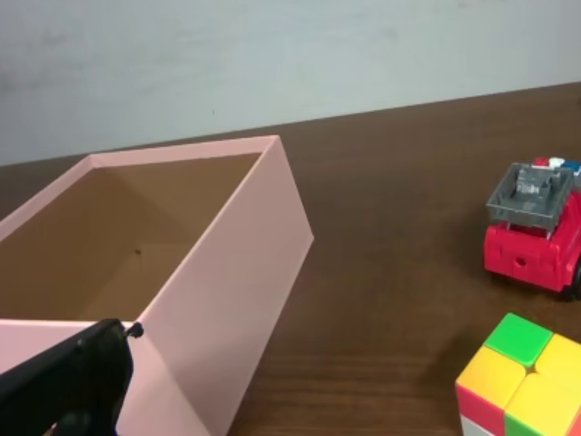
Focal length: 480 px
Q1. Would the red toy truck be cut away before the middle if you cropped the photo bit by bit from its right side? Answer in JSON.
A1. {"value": "yes"}

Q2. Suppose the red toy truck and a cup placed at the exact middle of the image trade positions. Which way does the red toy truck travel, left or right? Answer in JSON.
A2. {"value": "left"}

